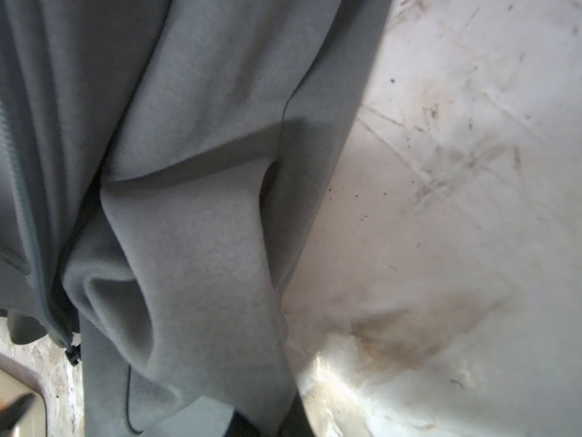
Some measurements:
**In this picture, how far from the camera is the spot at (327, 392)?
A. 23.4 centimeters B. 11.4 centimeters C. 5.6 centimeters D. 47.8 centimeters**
B

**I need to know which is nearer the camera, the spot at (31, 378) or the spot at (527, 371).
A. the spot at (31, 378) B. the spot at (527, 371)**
B

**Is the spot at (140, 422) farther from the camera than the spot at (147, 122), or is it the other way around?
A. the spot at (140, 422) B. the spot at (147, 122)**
A

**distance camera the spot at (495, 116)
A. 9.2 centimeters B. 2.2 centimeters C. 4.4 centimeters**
A

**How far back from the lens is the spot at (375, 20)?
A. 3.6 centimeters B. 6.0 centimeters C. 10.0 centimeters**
C

